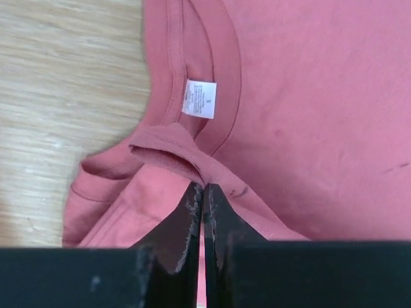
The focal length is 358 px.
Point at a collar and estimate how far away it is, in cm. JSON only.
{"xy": [193, 48], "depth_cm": 26.6}
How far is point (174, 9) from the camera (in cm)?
25.9
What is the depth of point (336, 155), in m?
0.295
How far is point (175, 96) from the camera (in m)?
0.272
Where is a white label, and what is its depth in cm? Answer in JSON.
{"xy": [198, 99], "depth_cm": 25.9}
